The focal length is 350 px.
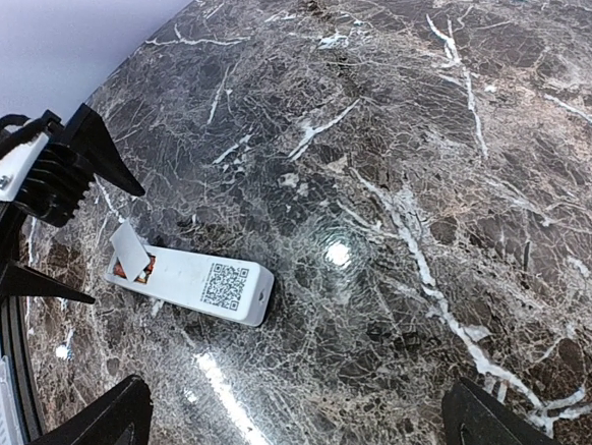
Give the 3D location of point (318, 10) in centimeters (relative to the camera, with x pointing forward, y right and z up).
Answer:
(33.8, 2.5, 23.5)

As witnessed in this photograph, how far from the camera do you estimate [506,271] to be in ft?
0.523

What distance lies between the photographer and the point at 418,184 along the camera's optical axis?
0.663 feet

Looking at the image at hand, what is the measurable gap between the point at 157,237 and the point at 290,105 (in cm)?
15.6

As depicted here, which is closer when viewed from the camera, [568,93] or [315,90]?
[568,93]

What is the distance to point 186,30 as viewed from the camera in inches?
18.32

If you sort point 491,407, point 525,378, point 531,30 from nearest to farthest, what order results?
point 491,407
point 525,378
point 531,30

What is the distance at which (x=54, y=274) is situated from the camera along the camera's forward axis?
325mm

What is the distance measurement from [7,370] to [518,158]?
54.4 cm

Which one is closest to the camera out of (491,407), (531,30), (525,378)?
(491,407)

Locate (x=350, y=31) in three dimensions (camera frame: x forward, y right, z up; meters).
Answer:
(0.298, 0.052, 0.183)

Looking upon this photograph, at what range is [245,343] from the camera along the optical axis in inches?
7.93

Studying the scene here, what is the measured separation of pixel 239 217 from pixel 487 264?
16.6cm

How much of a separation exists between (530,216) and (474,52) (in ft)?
0.480

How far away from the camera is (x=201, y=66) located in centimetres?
38.0

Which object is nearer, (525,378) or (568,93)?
(525,378)

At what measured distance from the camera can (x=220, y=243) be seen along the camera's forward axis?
0.797 feet

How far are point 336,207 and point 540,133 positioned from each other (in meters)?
0.144

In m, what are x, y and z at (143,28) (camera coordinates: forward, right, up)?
(0.530, -0.278, 0.356)

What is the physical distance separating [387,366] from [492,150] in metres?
0.143

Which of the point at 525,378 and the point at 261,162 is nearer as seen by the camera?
the point at 525,378

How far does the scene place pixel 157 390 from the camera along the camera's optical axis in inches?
8.26

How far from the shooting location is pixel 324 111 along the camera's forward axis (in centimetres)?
26.0
